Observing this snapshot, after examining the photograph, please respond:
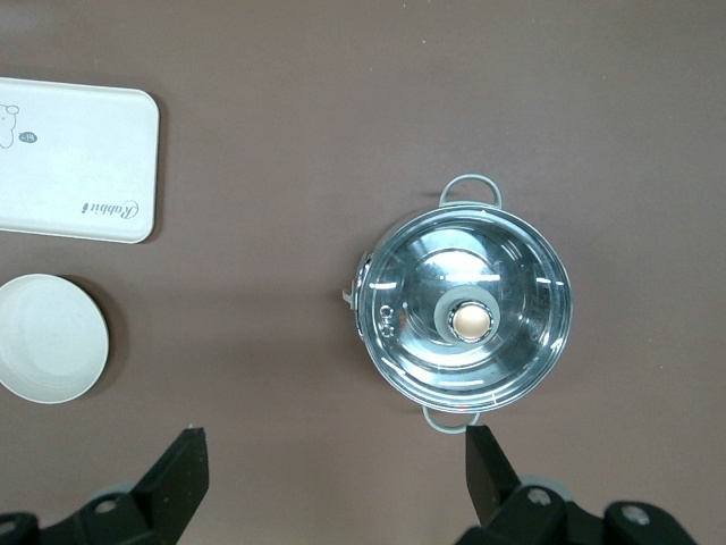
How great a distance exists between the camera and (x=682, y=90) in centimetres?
58.3

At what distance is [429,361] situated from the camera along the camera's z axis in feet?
1.890

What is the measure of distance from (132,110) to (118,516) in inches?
26.47

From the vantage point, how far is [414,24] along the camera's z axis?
59.9 centimetres

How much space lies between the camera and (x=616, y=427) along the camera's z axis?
2.078 feet

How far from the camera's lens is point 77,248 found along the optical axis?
0.662 meters

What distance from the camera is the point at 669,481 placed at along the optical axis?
63.6 cm

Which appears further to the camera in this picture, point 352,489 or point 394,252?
point 352,489

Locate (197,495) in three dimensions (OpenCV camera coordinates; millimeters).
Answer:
(-54, 71, 140)

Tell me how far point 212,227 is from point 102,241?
0.174 metres

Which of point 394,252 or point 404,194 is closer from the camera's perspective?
point 394,252

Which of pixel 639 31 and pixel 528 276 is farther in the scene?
pixel 639 31

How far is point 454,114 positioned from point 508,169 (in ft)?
0.354

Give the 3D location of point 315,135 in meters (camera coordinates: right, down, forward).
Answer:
(-0.071, -0.197, 0.622)

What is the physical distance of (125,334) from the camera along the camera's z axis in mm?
671

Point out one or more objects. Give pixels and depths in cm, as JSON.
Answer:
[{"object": "lidded pot", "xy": [467, 304], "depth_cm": 45.6}]

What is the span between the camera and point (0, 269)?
67.4cm

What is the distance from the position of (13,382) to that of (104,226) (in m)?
0.285
